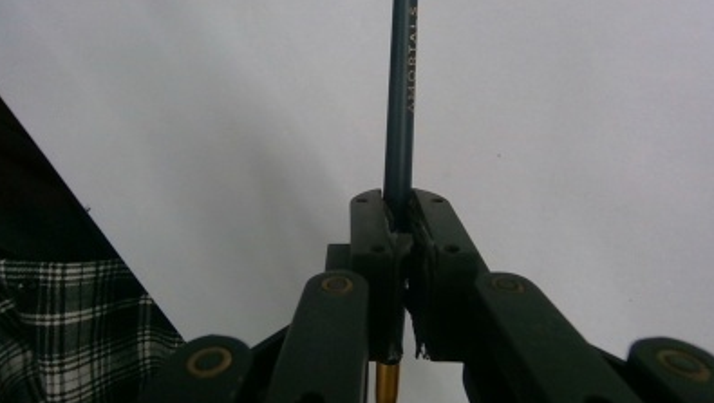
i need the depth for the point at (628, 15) About 20.4 cm.
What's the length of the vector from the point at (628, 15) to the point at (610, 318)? About 16.6 cm.
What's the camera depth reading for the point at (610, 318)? About 22.2 cm.
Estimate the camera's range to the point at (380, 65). About 21.7 cm.
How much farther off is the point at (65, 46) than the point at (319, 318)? About 16.6 cm.
